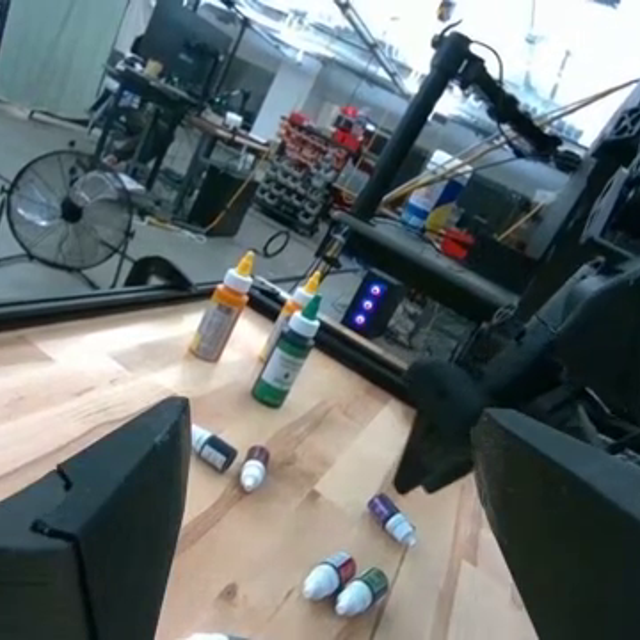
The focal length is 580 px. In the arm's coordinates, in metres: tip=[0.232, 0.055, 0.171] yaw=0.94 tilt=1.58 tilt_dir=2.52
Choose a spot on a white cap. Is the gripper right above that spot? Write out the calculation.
White cap: pixel (251, 470)
Spot straight below the gripper: below the image
Gap right in the image ≈ 0.044 m
Gap up in the image ≈ 0.275 m
Image right, in the arm's axes = (cos(yaw), sin(yaw)) = (cos(0.94), sin(0.94)) = (0.590, 0.808)
Image up, in the arm's axes = (-sin(yaw), cos(yaw)) = (-0.808, 0.590)
Move = gap right × image right + gap up × image up = 0.044 × (0.590, 0.808) + 0.275 × (-0.808, 0.590) = (-0.196, 0.198) m
Goal = tip + move = (0.232, 0.055) + (-0.196, 0.198) = (0.036, 0.253) m
Distance to move = √((-0.196)² + 0.198²) = 0.279 m
Lined up (within 0.02 m)? 0.279 ≥ 0.02, so no
